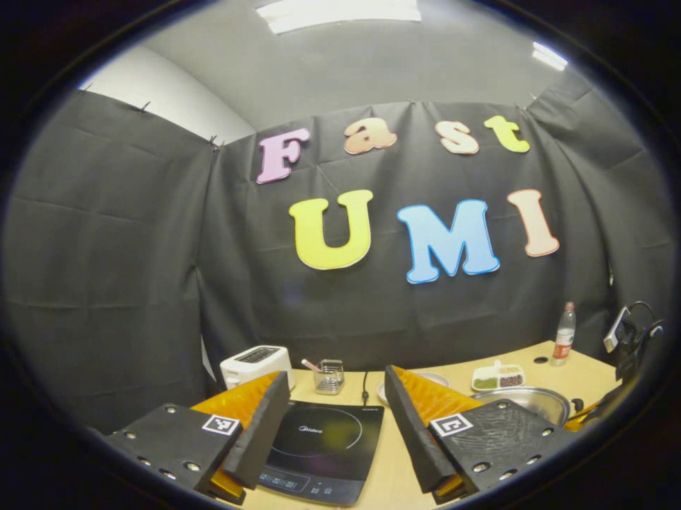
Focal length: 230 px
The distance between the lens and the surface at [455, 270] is 78 cm.
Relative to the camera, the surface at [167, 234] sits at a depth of 86 cm.
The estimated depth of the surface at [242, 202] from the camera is 106 cm.
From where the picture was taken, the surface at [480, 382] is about 47 cm away.
